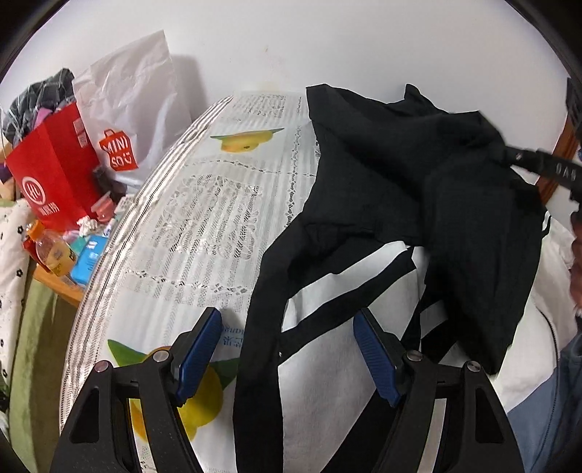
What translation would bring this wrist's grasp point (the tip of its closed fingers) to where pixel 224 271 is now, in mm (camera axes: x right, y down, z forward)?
(-38, -22, 4)

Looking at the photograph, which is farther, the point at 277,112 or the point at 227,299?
the point at 277,112

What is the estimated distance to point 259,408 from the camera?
8.6 cm

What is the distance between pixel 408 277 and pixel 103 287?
0.21 metres

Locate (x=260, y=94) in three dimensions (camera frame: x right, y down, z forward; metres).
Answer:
(-0.048, -0.281, 0.328)

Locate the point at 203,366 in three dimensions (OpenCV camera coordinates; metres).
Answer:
(-0.036, 0.049, 0.082)

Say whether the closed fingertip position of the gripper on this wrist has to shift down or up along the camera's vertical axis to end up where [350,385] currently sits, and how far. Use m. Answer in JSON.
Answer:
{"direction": "down", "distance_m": 0.031}

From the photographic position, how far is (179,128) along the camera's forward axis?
35.0cm

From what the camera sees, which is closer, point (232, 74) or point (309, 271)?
point (309, 271)

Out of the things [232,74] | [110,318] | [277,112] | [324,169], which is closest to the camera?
[110,318]

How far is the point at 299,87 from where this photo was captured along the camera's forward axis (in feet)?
1.12

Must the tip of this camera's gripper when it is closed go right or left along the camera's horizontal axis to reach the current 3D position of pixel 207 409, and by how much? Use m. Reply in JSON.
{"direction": "left", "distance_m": 0.041}

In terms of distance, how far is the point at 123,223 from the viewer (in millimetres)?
153

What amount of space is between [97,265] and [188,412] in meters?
0.13

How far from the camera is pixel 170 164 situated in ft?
0.65

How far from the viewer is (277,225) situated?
0.517 ft

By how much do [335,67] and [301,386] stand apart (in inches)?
18.11

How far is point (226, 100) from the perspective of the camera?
316 mm

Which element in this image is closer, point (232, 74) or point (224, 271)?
point (224, 271)

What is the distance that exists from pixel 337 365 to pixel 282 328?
3.4 centimetres

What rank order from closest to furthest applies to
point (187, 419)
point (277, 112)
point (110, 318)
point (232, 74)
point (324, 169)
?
point (187, 419) < point (110, 318) < point (324, 169) < point (277, 112) < point (232, 74)

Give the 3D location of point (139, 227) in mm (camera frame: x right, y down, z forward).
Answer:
(-119, -19, 151)

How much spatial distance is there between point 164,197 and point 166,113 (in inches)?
10.85

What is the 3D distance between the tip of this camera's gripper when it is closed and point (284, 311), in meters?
0.02

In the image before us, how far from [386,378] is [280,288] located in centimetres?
6.7

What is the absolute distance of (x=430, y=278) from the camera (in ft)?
0.42

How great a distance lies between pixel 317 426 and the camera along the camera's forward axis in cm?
8.2
